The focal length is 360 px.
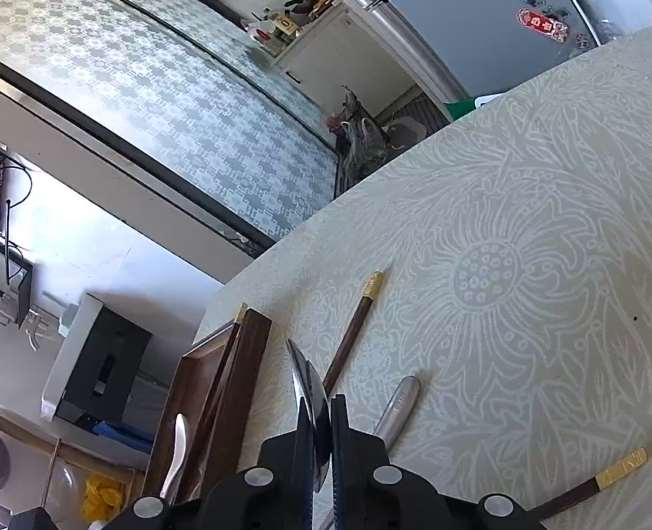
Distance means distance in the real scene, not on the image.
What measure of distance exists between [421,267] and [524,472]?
15.4 cm

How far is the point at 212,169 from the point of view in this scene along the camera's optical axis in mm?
1095

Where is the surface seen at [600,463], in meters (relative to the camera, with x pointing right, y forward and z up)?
(0.108, 0.093, -0.072)

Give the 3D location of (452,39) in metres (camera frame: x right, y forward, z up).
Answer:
(0.258, 0.608, 0.477)

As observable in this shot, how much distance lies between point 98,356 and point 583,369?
112.0 cm

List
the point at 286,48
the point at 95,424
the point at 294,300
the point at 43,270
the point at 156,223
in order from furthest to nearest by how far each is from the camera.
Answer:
1. the point at 286,48
2. the point at 95,424
3. the point at 43,270
4. the point at 156,223
5. the point at 294,300

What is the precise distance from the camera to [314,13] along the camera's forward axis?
1694mm

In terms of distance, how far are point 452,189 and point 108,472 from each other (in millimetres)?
1399

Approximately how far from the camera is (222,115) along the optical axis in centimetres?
129.0

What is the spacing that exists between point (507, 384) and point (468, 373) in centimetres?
2.4

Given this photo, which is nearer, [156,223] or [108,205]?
[108,205]

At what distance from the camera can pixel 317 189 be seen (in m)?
1.517

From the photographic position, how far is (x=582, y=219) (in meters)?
0.162

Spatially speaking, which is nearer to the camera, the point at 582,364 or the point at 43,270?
the point at 582,364

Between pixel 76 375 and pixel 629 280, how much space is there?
1.129 metres

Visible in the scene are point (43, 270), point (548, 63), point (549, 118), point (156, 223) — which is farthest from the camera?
point (43, 270)

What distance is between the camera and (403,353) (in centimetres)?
21.3

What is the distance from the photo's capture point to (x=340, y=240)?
1.173ft

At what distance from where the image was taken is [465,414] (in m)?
0.157

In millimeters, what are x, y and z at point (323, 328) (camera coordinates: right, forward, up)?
(-2, 292, -52)

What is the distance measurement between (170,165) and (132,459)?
1.071m

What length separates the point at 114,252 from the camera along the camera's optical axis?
0.790m

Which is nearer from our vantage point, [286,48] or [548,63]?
[548,63]
